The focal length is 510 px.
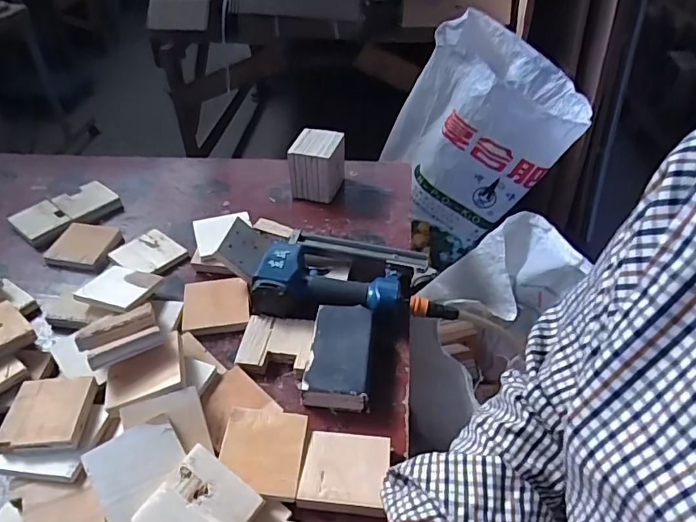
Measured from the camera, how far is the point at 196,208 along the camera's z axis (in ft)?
2.93

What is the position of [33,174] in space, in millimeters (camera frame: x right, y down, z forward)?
(-604, -167, 956)

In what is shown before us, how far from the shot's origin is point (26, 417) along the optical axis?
0.52m

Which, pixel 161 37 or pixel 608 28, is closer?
pixel 608 28

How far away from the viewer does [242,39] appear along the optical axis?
5.275 ft

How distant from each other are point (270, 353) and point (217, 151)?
2.31 m

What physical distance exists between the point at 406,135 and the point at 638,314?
1213mm

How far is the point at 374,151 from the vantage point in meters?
1.88

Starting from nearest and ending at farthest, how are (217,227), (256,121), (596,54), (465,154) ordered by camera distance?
(217,227)
(465,154)
(596,54)
(256,121)

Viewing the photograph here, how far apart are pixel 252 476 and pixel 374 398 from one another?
172 mm

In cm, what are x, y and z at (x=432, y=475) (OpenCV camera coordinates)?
(6.1, 15.6, 37.2)

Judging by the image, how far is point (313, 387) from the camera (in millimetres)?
571

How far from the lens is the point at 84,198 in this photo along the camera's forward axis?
87.2 centimetres

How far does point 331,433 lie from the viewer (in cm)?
54.4

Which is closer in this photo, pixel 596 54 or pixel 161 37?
pixel 596 54

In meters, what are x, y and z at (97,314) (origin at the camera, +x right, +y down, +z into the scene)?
(-0.339, 0.072, 0.671)

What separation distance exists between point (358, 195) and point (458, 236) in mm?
554

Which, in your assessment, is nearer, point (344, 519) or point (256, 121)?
point (344, 519)

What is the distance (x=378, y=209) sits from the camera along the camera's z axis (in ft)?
2.91

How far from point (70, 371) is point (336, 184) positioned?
52.4 cm

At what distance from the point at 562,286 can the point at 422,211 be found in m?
0.59

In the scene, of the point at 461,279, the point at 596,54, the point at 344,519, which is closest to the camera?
the point at 344,519

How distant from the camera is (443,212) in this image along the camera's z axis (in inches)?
54.19
